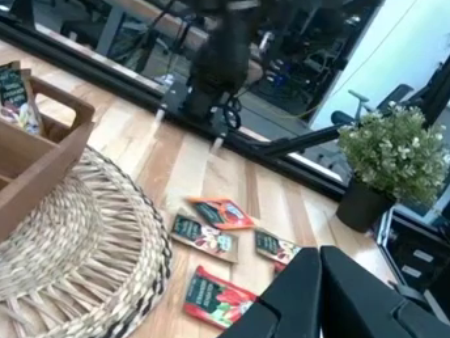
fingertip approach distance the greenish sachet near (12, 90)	11.0 inches
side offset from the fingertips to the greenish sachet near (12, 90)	left 9.8 inches
